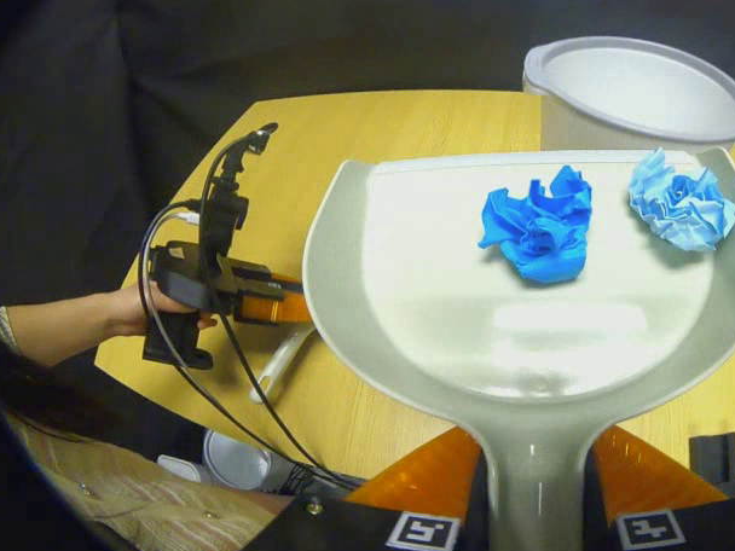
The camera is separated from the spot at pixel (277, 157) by 73.7cm.
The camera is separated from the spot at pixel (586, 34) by 46.5cm.
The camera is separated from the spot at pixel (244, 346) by 50.0cm.
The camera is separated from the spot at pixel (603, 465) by 8.6cm.
